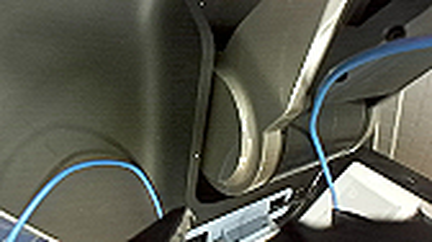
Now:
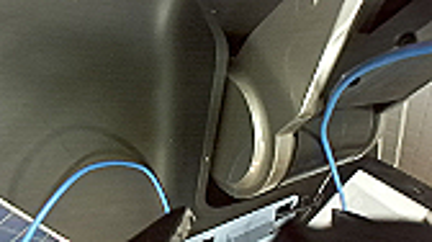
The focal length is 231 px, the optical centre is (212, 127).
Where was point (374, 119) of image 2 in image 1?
[366, 113]
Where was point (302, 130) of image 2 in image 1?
[291, 126]
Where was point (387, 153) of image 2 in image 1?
[382, 142]
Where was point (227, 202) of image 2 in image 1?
[218, 198]
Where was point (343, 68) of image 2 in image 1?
[330, 63]
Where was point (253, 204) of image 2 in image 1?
[245, 199]
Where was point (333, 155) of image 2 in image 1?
[322, 151]
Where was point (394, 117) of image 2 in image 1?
[389, 108]
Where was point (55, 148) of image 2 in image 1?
[38, 148]
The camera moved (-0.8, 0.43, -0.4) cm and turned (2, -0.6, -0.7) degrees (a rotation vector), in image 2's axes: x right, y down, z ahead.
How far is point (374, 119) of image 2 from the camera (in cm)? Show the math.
Same point in image 1: (366, 113)
Lens distortion: small
Corrected for the turn = (366, 113) rotated by (-2, 0.6, 0.7) degrees = (369, 123)
Parallax in x = 369 - 374 = -5 px, too small to triangulate
Estimated depth ≈ 22.6 cm
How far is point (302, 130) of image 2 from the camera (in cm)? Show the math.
Same point in image 1: (291, 126)
Lens distortion: small
Corrected for the turn = (291, 126) rotated by (-2, 0.6, 0.7) degrees = (294, 135)
Parallax in x = 294 - 302 = -8 px, too small to triangulate
Estimated depth ≈ 17.1 cm
